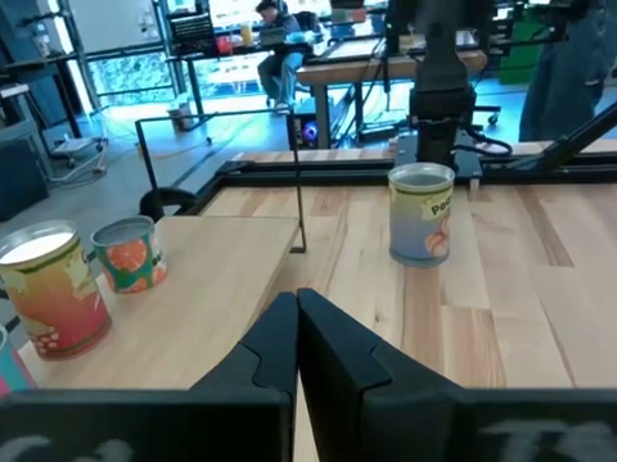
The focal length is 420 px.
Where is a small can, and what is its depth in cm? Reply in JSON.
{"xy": [37, 256], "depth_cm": 31.9}
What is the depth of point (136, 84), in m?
4.556
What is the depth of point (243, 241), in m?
0.493
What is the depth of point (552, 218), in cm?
51.5
